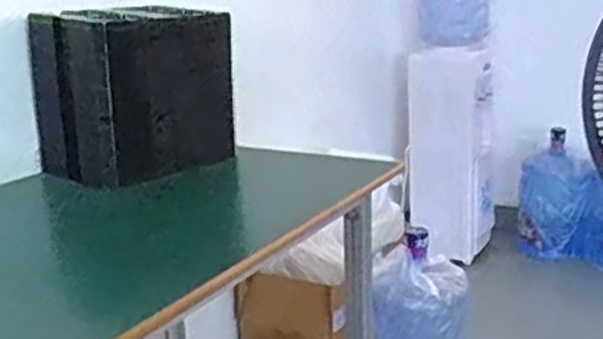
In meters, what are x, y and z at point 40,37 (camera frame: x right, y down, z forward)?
(-0.440, -0.222, 1.297)

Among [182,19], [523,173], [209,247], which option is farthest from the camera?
[523,173]

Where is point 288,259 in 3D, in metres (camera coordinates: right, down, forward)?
(-0.032, 0.235, 1.936)

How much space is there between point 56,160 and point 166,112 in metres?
0.22

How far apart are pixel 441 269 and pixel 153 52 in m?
0.91

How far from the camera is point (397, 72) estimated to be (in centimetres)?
247.5

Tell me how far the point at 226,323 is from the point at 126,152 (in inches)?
33.83

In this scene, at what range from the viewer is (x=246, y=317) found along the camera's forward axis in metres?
2.00

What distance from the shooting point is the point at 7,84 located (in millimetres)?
1322

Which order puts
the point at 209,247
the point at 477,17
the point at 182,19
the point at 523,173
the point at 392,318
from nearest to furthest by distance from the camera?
1. the point at 182,19
2. the point at 209,247
3. the point at 392,318
4. the point at 477,17
5. the point at 523,173

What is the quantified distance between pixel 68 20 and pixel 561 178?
1.75 meters

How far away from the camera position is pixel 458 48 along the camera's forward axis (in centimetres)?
236.9

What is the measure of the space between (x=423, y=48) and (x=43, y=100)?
4.482ft

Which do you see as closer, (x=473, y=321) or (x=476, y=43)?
(x=473, y=321)

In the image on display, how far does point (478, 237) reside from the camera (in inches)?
108.92

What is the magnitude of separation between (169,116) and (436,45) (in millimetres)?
1249

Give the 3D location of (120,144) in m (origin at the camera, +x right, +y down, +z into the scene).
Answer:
(-0.312, -0.043, 1.312)

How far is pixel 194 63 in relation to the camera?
133.9cm

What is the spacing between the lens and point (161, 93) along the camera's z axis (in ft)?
4.28

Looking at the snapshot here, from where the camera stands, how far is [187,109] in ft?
4.46

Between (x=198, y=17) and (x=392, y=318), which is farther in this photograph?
(x=392, y=318)

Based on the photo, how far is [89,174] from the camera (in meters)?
1.35
